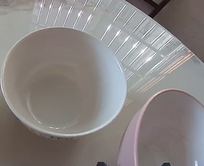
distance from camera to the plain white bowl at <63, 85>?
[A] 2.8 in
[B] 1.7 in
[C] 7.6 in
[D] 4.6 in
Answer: [C]
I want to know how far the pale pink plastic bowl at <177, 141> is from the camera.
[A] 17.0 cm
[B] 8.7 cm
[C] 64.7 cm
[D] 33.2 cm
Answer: [A]
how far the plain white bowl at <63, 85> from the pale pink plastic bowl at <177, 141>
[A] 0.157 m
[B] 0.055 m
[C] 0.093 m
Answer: [A]
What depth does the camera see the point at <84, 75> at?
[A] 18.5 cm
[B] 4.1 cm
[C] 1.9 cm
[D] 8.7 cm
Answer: [A]
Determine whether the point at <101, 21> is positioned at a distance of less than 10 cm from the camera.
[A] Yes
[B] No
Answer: [B]
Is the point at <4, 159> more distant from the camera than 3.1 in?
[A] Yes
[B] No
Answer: [A]
